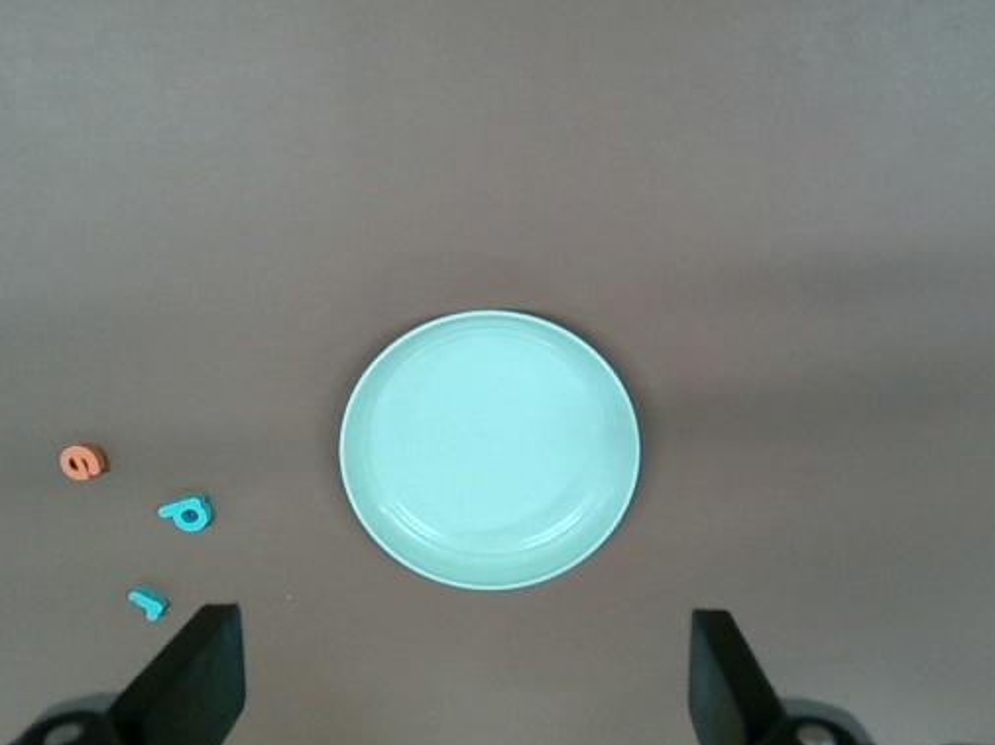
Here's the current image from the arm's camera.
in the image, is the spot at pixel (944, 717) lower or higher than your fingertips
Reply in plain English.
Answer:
In the image, the spot at pixel (944, 717) appears lower than the fingertips.
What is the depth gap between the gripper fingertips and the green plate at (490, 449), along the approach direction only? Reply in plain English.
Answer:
Along the gripper's pointing direction, the green plate at (490, 449) lies ahead of the fingertips by 357 mm.
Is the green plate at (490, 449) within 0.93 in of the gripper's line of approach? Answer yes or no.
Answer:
no
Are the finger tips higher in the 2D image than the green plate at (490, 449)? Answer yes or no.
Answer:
No.
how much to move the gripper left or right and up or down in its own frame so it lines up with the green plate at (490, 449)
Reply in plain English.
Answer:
To line the gripper up with the green plate at (490, 449) in its own frame, it should move 9 mm to the left and 51 mm down.
